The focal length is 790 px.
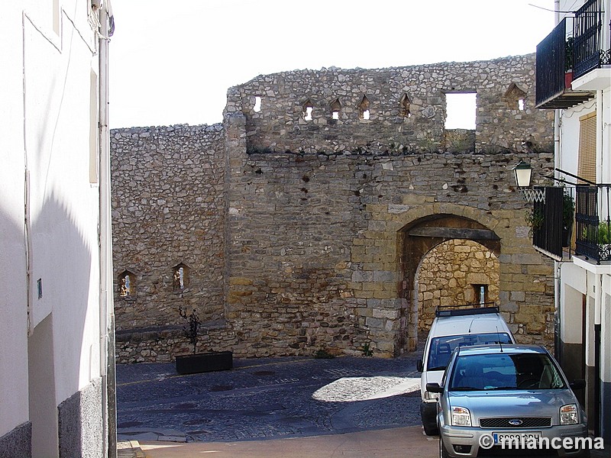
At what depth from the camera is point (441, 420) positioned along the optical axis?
27.7 ft

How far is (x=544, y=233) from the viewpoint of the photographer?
459 inches

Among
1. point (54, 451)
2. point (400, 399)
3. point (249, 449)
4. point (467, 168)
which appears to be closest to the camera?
point (54, 451)

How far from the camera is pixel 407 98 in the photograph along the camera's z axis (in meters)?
16.7

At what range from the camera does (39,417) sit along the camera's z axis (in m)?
6.19

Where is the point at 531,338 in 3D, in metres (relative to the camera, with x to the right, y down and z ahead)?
(4.45, 2.15, 15.59)

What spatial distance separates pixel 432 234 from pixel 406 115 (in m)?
2.59

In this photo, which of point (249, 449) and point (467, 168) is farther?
point (467, 168)

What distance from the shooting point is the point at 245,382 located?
15.1 meters

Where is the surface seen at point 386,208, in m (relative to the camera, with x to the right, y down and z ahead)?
(1.69, -0.42, 16.62)

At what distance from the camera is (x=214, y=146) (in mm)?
17438

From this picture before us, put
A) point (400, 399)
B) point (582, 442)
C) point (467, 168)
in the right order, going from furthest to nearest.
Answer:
point (467, 168), point (400, 399), point (582, 442)

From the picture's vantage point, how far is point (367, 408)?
518 inches

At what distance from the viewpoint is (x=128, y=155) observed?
17.2 metres

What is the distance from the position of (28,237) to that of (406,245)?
1265cm

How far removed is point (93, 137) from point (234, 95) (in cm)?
854

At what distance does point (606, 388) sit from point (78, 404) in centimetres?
599

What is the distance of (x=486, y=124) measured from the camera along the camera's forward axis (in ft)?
53.4

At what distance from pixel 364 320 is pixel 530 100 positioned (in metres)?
5.66

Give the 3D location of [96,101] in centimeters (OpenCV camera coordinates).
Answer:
(-239, -145, 905)

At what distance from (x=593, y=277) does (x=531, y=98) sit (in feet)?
21.0

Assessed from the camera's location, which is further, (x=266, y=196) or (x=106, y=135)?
(x=266, y=196)
